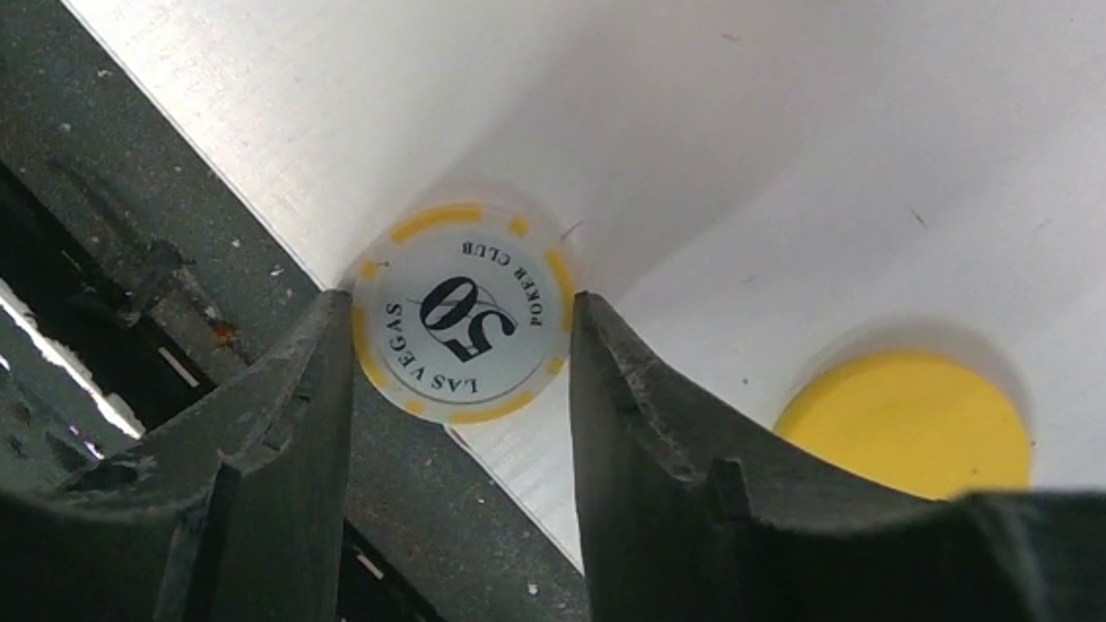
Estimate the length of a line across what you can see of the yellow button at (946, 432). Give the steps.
Real size ≈ 4.6 cm
Edge pixels: (814, 379), (1032, 466)
Apparent size = √((1032 − 814)² + (466 − 379)²) = 235 px
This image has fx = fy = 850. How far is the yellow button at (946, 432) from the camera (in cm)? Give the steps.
Distance from the camera = focal length × real size ÷ apparent size = 850 × 4.6 ÷ 235 = 16.6 cm
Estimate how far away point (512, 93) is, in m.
0.144
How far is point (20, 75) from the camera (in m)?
0.151
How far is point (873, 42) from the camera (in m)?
0.145
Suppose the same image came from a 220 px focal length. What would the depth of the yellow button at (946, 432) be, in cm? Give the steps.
Distance from the camera = focal length × real size ÷ apparent size = 220 × 4.6 ÷ 235 = 4.3 cm
